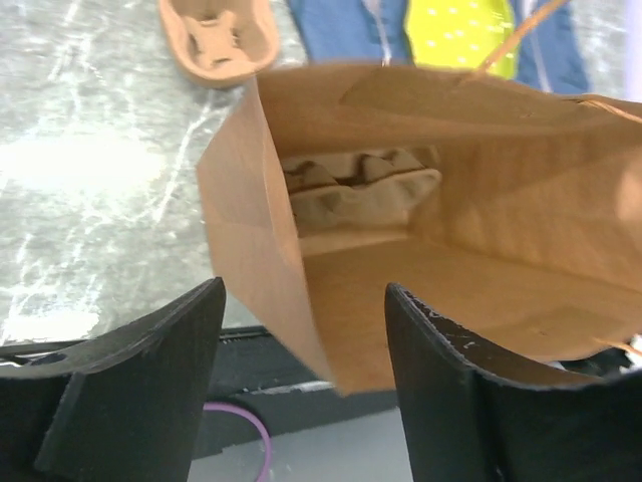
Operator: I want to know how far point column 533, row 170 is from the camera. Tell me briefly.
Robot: It's roughly 31.4 centimetres from the lens.
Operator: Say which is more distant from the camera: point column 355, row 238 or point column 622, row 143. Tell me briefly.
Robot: Point column 355, row 238 lies farther out.
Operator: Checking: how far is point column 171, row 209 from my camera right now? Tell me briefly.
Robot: Roughly 41.3 centimetres.
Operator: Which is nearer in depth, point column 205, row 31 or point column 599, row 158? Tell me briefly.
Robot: Point column 599, row 158 sits closer.
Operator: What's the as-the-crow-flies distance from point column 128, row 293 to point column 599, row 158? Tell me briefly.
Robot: About 42.5 centimetres, straight-line.
